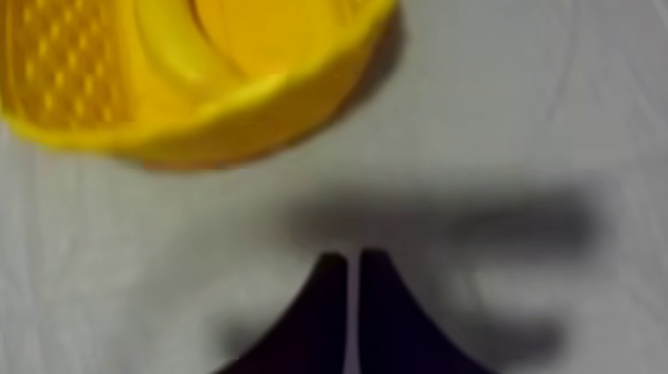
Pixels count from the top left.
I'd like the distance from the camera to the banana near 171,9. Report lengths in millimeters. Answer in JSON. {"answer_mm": 309}
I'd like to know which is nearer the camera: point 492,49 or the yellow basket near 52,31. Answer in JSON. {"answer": "yellow basket near 52,31"}
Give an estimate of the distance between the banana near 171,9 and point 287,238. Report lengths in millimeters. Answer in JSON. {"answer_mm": 145}
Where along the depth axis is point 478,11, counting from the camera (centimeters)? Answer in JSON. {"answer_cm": 31.4}
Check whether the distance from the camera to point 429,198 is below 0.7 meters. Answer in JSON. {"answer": true}
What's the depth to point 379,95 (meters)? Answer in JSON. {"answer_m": 0.307}
